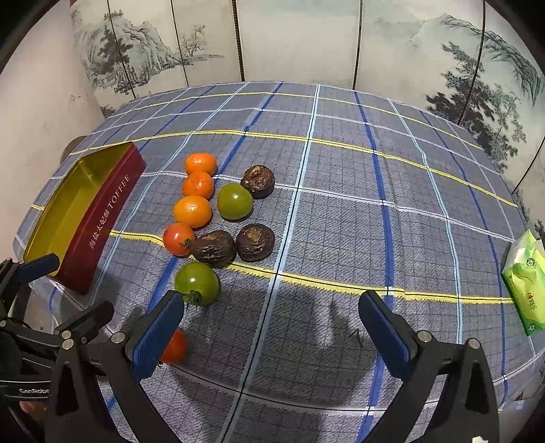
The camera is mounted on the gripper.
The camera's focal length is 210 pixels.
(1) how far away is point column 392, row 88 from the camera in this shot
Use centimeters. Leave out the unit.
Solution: 59.3
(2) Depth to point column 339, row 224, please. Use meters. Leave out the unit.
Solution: 0.208
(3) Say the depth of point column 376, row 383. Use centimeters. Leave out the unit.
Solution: 11.9
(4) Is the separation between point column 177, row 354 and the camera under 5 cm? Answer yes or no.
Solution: No
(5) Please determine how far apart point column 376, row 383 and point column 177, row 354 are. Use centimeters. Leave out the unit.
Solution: 16.0
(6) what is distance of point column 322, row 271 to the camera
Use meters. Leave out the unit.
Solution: 0.181
